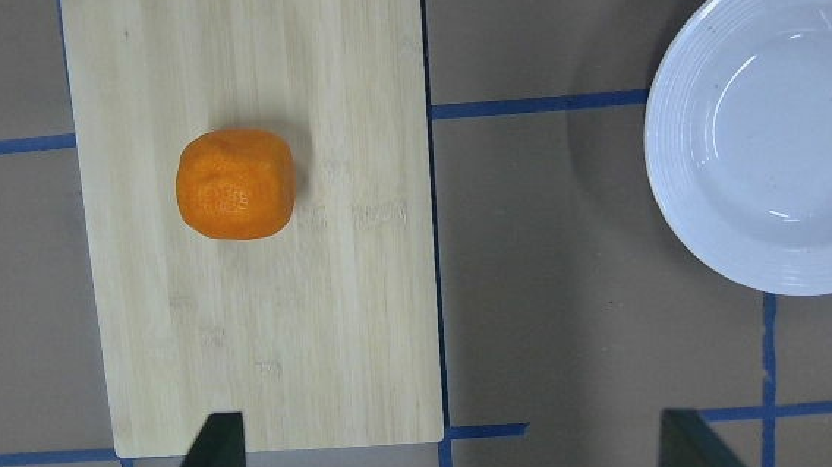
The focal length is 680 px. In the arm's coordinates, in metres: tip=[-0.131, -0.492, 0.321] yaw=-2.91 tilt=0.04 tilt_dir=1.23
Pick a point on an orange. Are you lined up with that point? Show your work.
Orange: pixel (235, 183)
Spot straight below the gripper: (420, 206)
Error right in the image ~ -0.113 m
Error up in the image ~ 0.026 m
Image right, in the arm's axes = (cos(yaw), sin(yaw)) = (cos(-2.91), sin(-2.91)) = (-0.973, -0.230)
Image up, in the arm's axes = (-sin(yaw), cos(yaw)) = (0.230, -0.973)
Move = error right * image right + error up * image up = -0.113 * (-0.973, -0.230) + 0.026 * (0.230, -0.973) = (0.116, 0.001) m
New position = tip + move = (-0.131, -0.492) + (0.116, 0.001) = (-0.015, -0.491) m
Length of the move = sqrt(0.116**2 + 0.001**2) = 0.116 m
Lined up (within 0.02 m)? 0.116 >= 0.02, so no
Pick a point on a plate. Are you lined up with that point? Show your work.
Plate: pixel (752, 106)
Spot straight below the gripper: (420, 206)
Error right in the image ~ 0.226 m
Error up in the image ~ 0.067 m
Image right, in the arm's axes = (cos(yaw), sin(yaw)) = (cos(-2.91), sin(-2.91)) = (-0.973, -0.230)
Image up, in the arm's axes = (-sin(yaw), cos(yaw)) = (0.230, -0.973)
Move = error right * image right + error up * image up = 0.226 * (-0.973, -0.230) + 0.067 * (0.230, -0.973) = (-0.204, -0.117) m
New position = tip + move = (-0.131, -0.492) + (-0.204, -0.117) = (-0.335, -0.609) m
Length of the move = sqrt((-0.204)**2 + (-0.117)**2) = 0.235 m
Lined up (within 0.02 m)? 0.235 >= 0.02, so no
